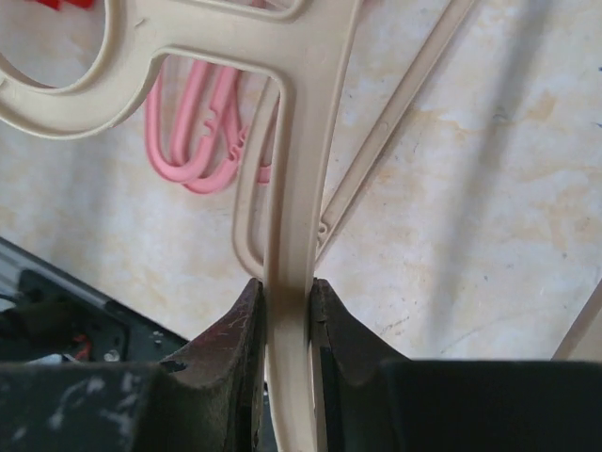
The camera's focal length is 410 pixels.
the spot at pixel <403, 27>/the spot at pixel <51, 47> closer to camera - The spot at pixel <403, 27>
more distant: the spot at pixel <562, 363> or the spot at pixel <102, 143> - The spot at pixel <102, 143>
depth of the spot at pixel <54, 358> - 0.46 meters
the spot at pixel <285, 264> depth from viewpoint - 0.12 meters
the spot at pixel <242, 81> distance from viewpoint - 0.37 meters
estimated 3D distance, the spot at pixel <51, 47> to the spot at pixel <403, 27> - 0.42 meters
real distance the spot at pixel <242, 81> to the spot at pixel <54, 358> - 0.37 meters
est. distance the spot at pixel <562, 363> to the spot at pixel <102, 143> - 0.50 meters
